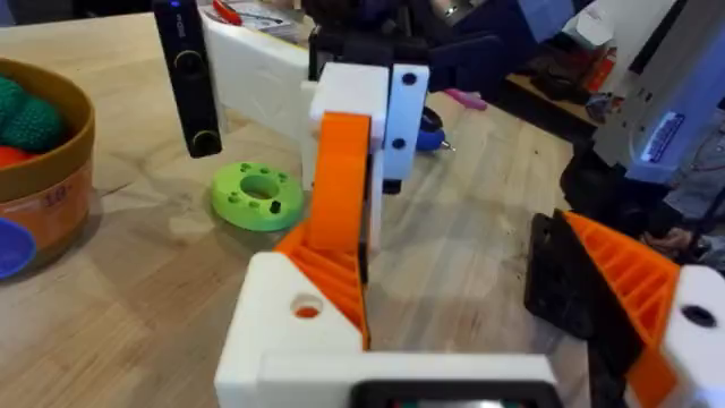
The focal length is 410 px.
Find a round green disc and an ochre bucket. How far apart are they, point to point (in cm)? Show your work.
Round green disc: pixel (257, 197), depth ≈ 41.6 cm
Ochre bucket: pixel (47, 185), depth ≈ 24.3 cm
Offset across the image ≈ 8.2 cm
Depth offset = 41.6 - 24.3 = 17.3 cm
Straight-line distance = sqrt(offset across the image^2 + depth offset^2) = sqrt(8.2^2 + 17.3^2) = 19.1 cm
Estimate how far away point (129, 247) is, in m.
0.32
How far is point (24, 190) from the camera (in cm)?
23.3
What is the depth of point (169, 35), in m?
0.27
